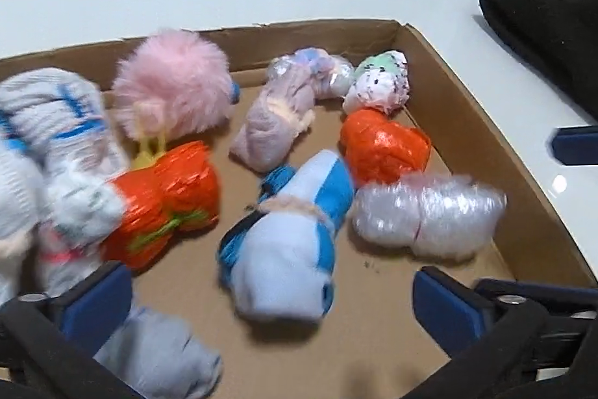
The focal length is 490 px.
Q1. To bring the pink fluffy toy at pixel (173,88) to the black cloth at pixel (588,43), should the robot move it toward the left or the right side of the image?
A: right
B: left
A1. A: right

Q2. Is the pink fluffy toy at pixel (173,88) narrower than a width of 100 mm?
A: Yes
B: No
A2. A: Yes

Q3. Which side is the cardboard box at pixel (368,351) on compared to the pink fluffy toy at pixel (173,88) in the image, right or left?
A: left
B: right
A3. B: right

Q4. If someone slid the cardboard box at pixel (368,351) over to the black cloth at pixel (588,43), would it travel up or down in the frame?
A: up
B: down
A4. A: up

Q5. If the robot picked up the cardboard box at pixel (368,351) and set it down at the black cloth at pixel (588,43), would the object move farther from the camera or closer to the camera?
A: closer
B: farther
A5. B: farther

